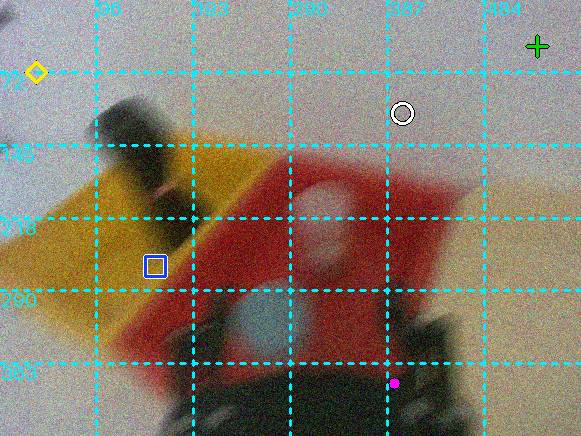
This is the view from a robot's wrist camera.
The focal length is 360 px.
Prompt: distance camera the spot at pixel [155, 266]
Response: about 383mm

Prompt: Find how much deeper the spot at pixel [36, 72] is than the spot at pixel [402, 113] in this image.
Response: about 203mm

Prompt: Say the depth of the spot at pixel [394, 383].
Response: about 109mm

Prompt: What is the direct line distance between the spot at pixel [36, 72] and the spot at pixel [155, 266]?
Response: about 379mm

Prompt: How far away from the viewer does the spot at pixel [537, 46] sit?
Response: about 237mm

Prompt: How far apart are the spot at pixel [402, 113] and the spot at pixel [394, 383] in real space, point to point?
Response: about 263mm

